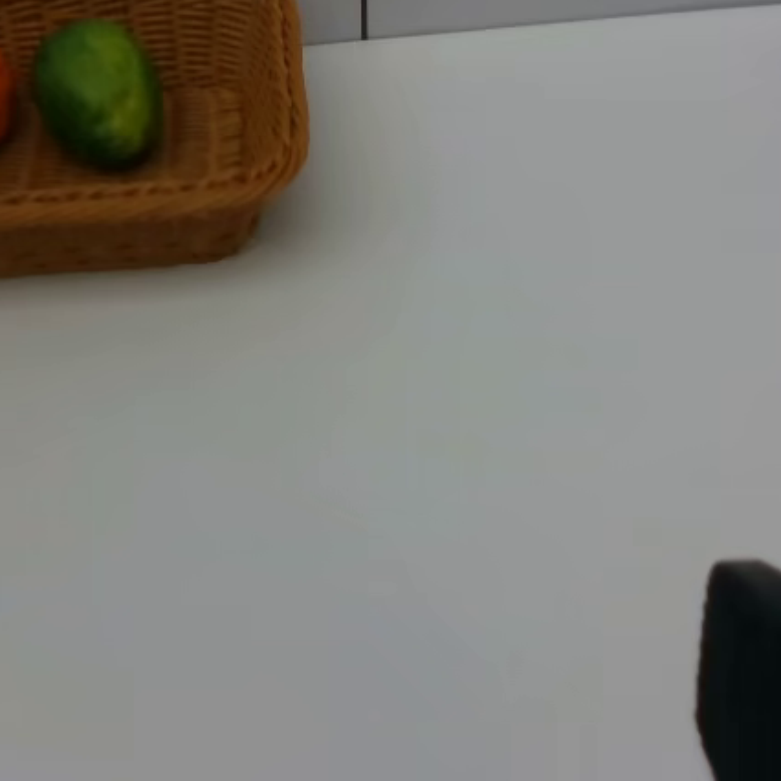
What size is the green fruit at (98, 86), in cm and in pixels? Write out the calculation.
Actual span ≈ 7.6 cm
Edges: (98, 21), (98, 165)
Span in the image = 165 − 21 = 144 px
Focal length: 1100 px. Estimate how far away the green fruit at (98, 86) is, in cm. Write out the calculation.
Distance from the camera = focal length × actual span ÷ span in the image = 1100 × 7.6 ÷ 144 = 58.1 cm
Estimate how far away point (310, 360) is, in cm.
48.8
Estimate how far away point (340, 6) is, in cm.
64.9
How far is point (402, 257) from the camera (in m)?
0.530
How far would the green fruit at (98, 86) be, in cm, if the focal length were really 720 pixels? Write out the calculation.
Distance from the camera = focal length × actual span ÷ span in the image = 720 × 7.6 ÷ 144 = 38.0 cm
